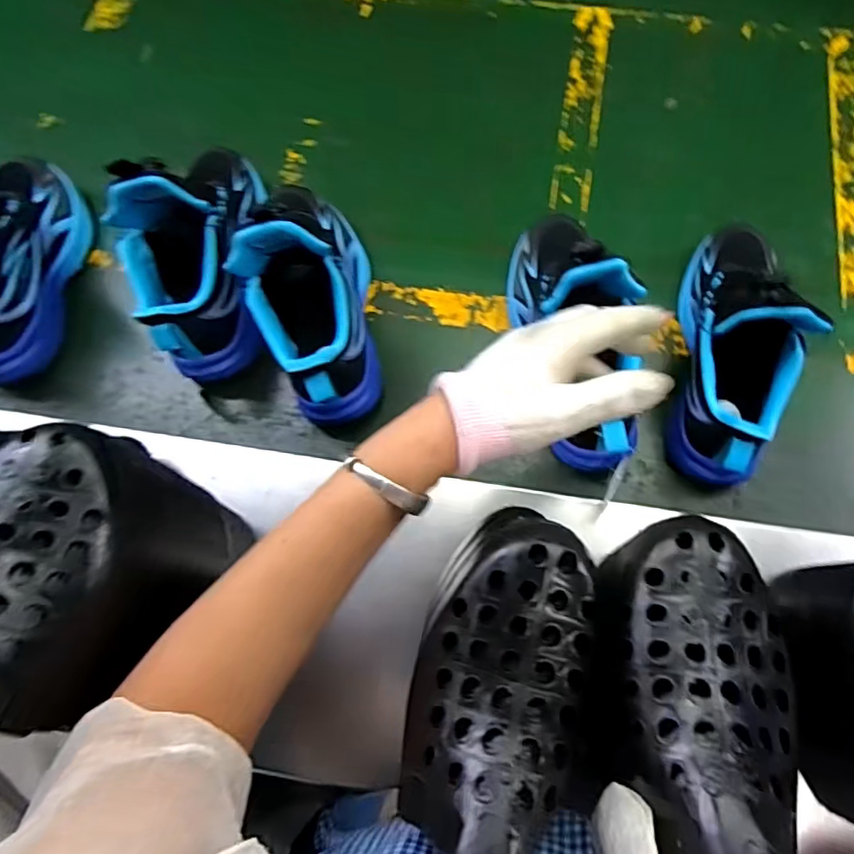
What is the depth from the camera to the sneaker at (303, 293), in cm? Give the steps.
Opposite edges: (267, 198), (374, 411)
True size across the view ≈ 20.7 cm
Size in pixels = √((374 - 267)² + (411 - 198)²) = 238 px
Focal length ≈ 580 px
Distance from the camera = focal length · true size / size in pixels = 580 · 20.7 / 238 = 50.4 cm
